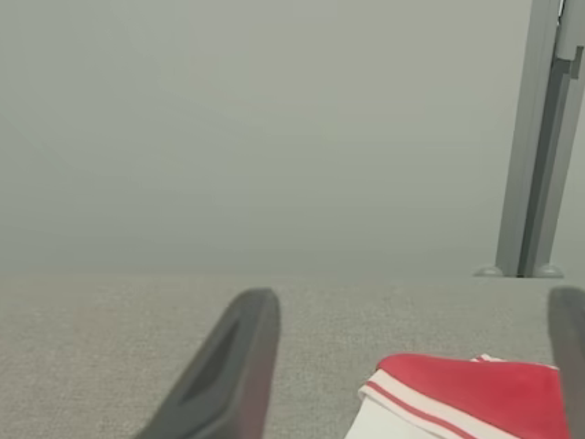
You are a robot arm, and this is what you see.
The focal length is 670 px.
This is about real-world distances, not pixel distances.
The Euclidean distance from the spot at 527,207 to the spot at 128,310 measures 50.5 cm.
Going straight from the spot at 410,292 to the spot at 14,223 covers 50.7 cm.
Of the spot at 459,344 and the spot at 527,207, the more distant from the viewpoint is the spot at 527,207.
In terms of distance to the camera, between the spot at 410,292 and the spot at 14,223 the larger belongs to the spot at 14,223.
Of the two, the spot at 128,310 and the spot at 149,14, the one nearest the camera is the spot at 128,310.
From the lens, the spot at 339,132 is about 73.6 cm away.
